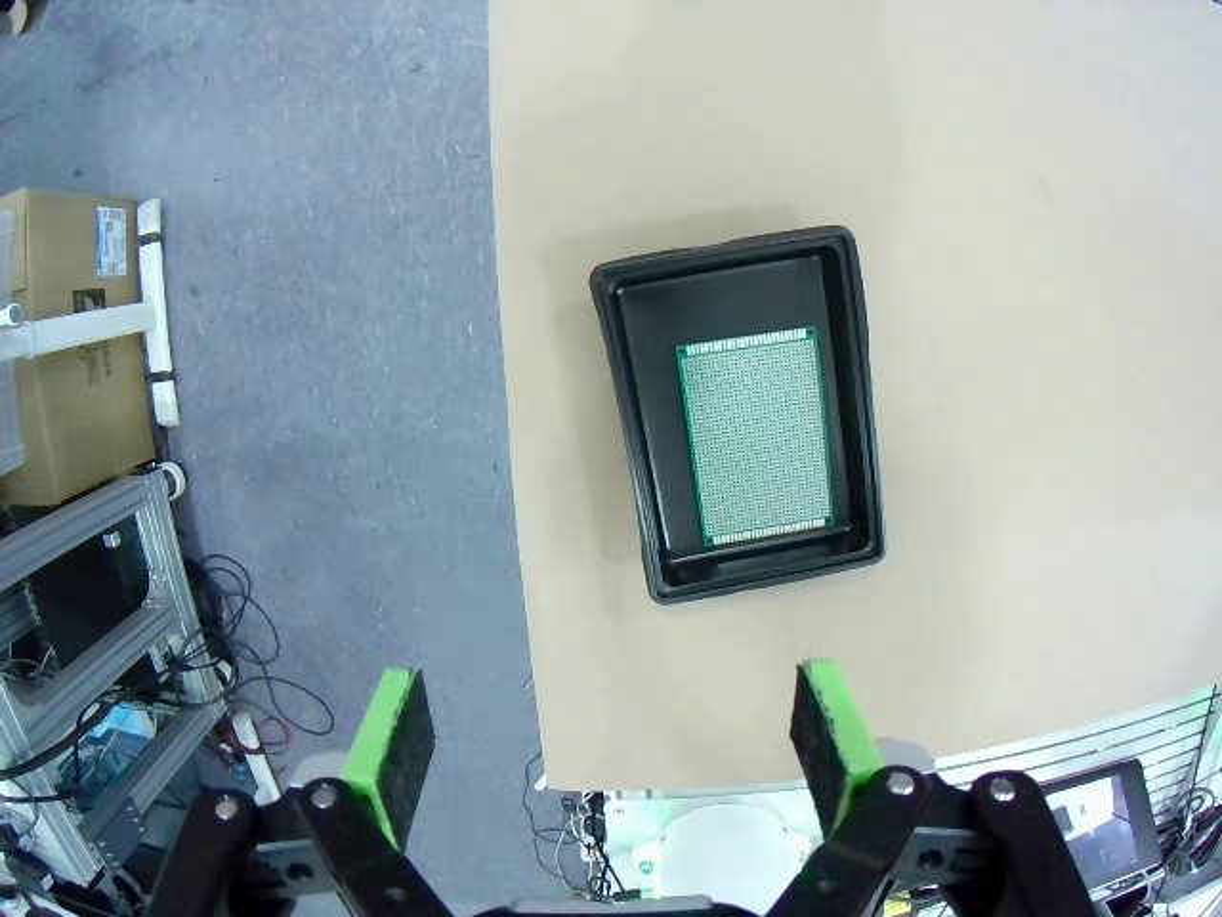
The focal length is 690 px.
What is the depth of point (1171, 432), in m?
0.379
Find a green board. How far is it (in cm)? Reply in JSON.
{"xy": [753, 390], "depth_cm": 37.9}
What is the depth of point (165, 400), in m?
1.278
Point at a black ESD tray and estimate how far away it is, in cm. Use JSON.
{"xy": [783, 281], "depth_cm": 35.8}
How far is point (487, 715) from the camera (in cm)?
149.6
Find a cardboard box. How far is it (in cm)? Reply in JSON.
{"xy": [83, 402], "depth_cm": 106.0}
